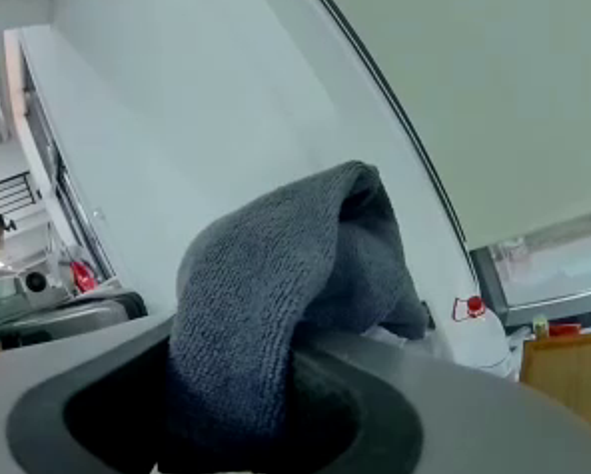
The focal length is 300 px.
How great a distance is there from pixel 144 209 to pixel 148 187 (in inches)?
7.45

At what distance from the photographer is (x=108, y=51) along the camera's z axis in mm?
922

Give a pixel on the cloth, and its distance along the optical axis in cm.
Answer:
(280, 295), 9.0 cm

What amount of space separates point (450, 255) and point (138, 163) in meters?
1.196

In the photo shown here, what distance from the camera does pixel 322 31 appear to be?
0.600 meters

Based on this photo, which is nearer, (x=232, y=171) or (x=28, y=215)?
(x=232, y=171)

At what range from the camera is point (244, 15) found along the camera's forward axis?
0.530 meters

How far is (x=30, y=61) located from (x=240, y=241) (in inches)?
126.87

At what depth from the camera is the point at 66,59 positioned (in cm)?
121.6

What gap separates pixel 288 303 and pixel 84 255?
5.008m

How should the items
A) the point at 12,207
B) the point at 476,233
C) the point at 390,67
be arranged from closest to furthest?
the point at 390,67
the point at 476,233
the point at 12,207

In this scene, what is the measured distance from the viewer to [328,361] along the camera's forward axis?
3.30 inches

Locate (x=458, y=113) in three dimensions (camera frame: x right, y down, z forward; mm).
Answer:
(361, -247, 600)

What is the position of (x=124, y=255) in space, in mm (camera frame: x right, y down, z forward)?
(-1197, 169, 1943)

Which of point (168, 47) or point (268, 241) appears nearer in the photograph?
point (268, 241)

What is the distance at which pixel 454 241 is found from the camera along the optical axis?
2.432 ft

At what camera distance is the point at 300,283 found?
93 mm

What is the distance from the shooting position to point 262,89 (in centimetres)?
61.4
